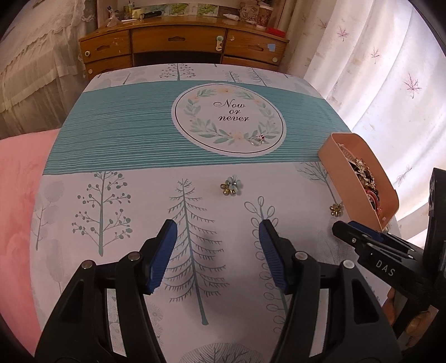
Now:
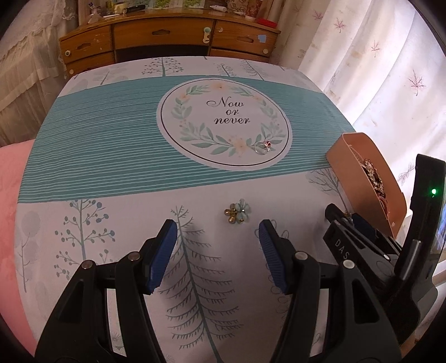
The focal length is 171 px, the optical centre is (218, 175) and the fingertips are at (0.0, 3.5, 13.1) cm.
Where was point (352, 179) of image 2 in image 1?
[341, 173]
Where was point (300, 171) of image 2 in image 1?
[290, 161]
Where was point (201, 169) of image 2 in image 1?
[204, 153]
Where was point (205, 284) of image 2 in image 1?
[199, 242]
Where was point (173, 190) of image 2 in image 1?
[180, 167]
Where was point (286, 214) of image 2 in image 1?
[273, 193]
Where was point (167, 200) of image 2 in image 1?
[175, 174]
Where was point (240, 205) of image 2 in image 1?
[232, 179]
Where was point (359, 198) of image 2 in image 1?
[347, 190]
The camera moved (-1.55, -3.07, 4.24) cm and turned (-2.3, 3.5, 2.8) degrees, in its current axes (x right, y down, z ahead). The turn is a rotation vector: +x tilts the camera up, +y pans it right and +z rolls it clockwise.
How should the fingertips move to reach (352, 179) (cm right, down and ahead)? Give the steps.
In image 1: (341, 173)
Lens distortion: too large to triangulate
Estimated depth ≈ 19.0 cm
Right of the camera ≈ 19.2 cm
Down from the camera ≈ 0.7 cm
From the fingertips = (right, down, depth) - fingertips = (19.2, 0.7, 19.0) - (0.0, 3.5, 13.1) = (19.2, -2.8, 5.9) cm
Between the fingers? no
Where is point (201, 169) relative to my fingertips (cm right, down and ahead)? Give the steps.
In image 1: (204, 153)
Lens distortion: small
Corrected for the turn = (204, 153) rotated by (2.3, -3.5, -2.8) degrees = (192, 147)
Disparity in y = 147 - 169 = -22 px
Pixels from centre = 147 - 175 = -28 px
Depth = (focal length × move down - pixels from centre × move ahead) / disparity = (171 × (-3.07) - (-28) × 4.24) / (-22) = (-524.97 - (-118.72)) / (-22) = -406.25 / (-22) = 18.5 cm
Right of the camera = (x - centre x) × depth / focal length = (201 - 218) × 18.5 / 171 = -1.8 cm
Down from the camera = (y - centre y) × depth / focal length = (169 - 175) × 18.5 / 171 = -0.6 cm
From the fingertips = (right, down, depth) - fingertips = (-1.8, -0.6, 18.5) - (0.0, 3.5, 13.1) = (-1.8, -4.1, 5.4) cm
Between the fingers? no
